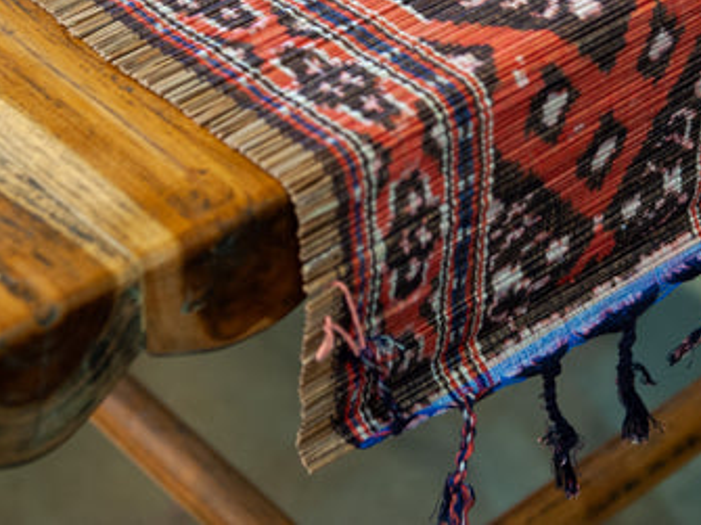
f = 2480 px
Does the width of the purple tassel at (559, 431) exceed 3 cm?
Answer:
no
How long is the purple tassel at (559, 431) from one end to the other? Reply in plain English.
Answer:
Around 6.3 cm long.
